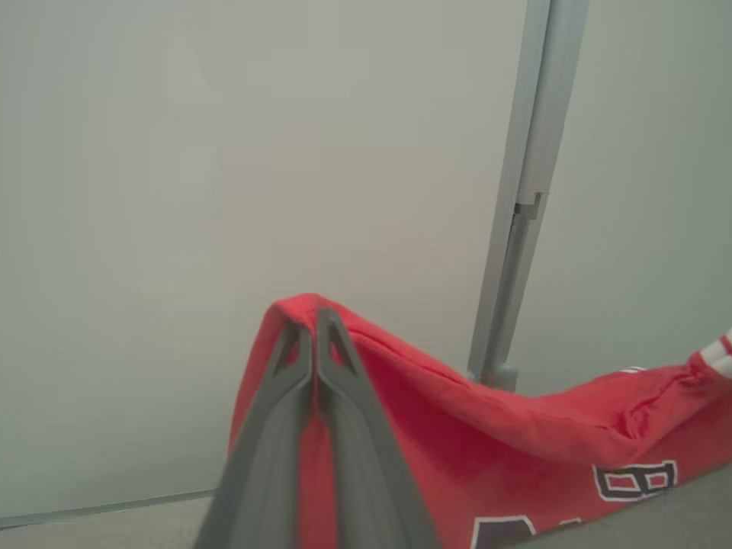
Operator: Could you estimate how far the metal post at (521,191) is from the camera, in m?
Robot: 0.464 m
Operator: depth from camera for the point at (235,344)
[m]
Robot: 0.427 m
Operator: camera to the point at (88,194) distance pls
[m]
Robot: 0.321 m
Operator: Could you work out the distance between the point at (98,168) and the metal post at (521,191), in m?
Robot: 0.452 m
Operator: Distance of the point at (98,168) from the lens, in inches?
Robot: 12.4 in
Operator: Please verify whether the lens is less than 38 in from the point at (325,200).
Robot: Yes
